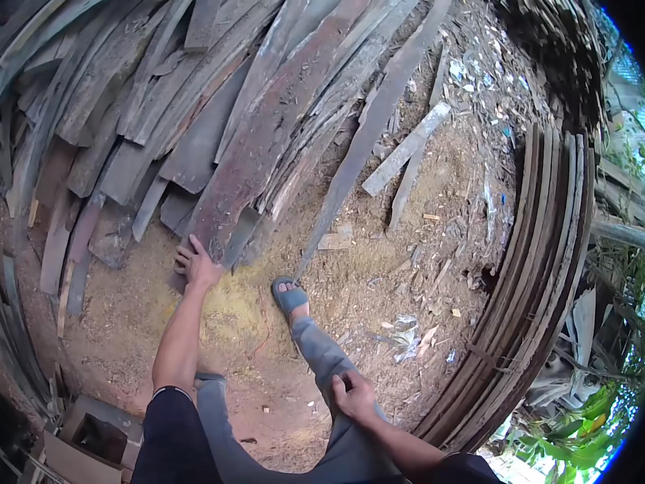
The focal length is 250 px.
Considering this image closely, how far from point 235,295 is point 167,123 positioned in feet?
2.108

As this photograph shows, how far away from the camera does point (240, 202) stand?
596mm

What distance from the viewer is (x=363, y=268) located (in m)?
0.986

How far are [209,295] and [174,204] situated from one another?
35.8 cm

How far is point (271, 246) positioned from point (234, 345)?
0.434m

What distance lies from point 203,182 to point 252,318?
0.559 meters

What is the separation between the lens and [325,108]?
671 mm

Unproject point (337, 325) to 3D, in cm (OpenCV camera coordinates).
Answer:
(6.7, 34.7, 99.4)

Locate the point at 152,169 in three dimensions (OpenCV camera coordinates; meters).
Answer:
(-0.522, -0.227, 0.614)

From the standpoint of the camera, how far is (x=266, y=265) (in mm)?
895

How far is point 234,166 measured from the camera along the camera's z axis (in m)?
0.591

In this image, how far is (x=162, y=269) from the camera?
2.543 feet

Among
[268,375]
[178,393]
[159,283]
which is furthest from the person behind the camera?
[268,375]

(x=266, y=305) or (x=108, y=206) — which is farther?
(x=266, y=305)

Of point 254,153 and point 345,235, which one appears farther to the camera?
point 345,235

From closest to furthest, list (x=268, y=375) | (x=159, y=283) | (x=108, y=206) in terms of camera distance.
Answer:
(x=108, y=206), (x=159, y=283), (x=268, y=375)

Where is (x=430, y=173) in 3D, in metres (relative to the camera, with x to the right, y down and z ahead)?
(0.503, -0.309, 1.032)

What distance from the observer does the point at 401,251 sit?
1.037 metres

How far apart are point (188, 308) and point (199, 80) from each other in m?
0.563

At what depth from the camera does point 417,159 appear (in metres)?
0.936

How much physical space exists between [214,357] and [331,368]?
1.930 ft

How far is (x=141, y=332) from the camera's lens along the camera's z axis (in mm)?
766

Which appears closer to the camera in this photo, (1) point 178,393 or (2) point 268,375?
(1) point 178,393
